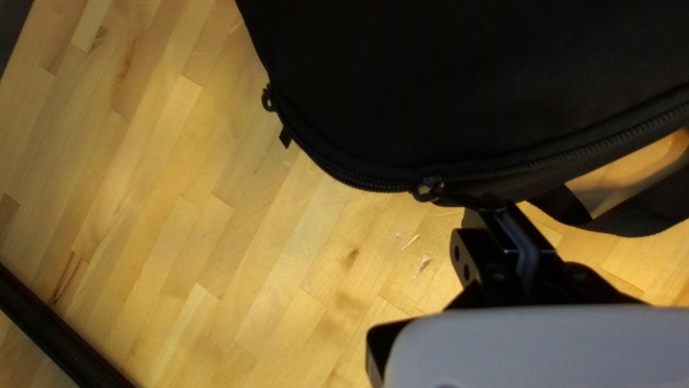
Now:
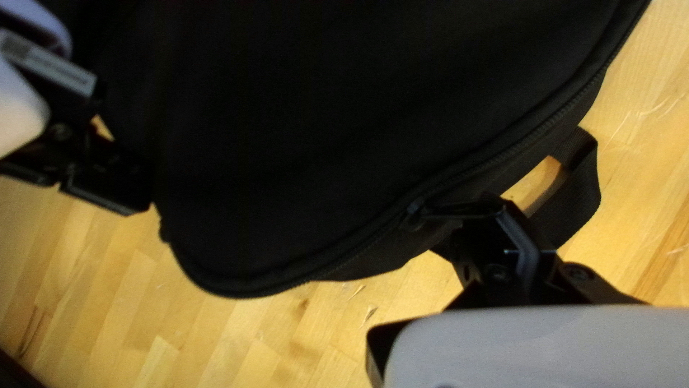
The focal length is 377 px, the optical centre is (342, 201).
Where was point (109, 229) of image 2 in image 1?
[154, 174]
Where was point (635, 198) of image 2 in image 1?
out of view
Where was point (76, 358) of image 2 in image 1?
[111, 305]
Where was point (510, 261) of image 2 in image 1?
on the gripper
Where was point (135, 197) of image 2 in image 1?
moved
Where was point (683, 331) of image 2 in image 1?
on the gripper
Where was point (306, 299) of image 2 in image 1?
[356, 248]
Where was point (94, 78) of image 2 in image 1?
moved
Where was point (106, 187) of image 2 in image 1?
moved
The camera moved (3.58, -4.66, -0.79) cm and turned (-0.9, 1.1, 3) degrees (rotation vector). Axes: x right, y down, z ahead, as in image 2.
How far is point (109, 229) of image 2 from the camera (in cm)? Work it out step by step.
Same point in image 1: (154, 174)
Lens distortion: small
Without the rotation = (154, 174) rotated by (0.9, -1.1, -3) degrees = (143, 178)
Shift in y = 178 − 229 = -51 px
Pixels from centre = 178 − 201 = -23 px
Depth = (focal length × move down − pixels from centre × move ahead) / shift = (377 × (-4.66) − (-23) × (-0.79)) / (-51) = (-1756.82 − 18.17) / (-51) = -1774.99 / (-51) = 34.8 cm
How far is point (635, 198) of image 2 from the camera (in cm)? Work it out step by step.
Same point in image 1: out of view, so can't triangulate
Estimated depth ≈ 24.2 cm
